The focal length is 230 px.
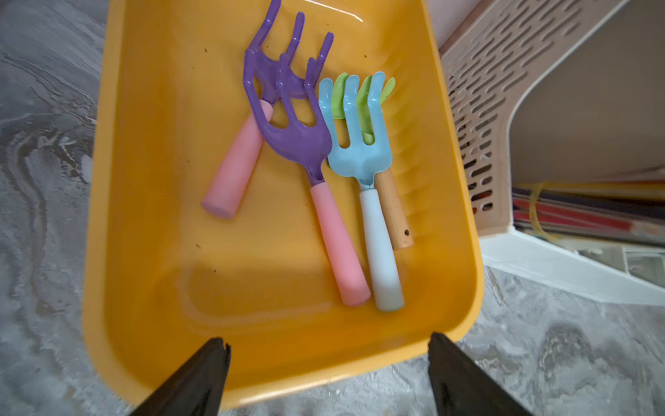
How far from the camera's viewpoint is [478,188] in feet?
0.70

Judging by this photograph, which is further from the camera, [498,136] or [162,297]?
[498,136]

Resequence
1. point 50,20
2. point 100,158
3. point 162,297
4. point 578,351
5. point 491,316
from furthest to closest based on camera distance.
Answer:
point 578,351 > point 491,316 > point 50,20 > point 162,297 > point 100,158

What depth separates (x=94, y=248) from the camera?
0.353 ft

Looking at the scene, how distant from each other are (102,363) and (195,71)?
21.0 cm

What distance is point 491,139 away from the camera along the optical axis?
0.708ft

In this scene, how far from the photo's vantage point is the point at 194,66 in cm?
20.8

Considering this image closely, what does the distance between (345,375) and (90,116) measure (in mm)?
248

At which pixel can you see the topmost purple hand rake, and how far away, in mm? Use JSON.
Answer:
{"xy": [305, 143], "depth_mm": 208}

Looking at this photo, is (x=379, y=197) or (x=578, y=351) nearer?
(x=379, y=197)

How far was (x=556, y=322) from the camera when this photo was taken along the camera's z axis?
0.987ft

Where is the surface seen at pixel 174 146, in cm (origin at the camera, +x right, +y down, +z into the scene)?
(-12.3, -5.0, 18.7)

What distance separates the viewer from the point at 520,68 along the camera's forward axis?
0.21 meters

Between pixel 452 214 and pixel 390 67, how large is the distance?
172mm

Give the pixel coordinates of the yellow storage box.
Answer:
(143, 187)

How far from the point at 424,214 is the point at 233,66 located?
8.83 inches

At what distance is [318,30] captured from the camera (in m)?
0.27

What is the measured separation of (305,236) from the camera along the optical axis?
0.690 ft

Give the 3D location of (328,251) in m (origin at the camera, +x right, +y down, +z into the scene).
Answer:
(0.001, 0.032, 0.202)
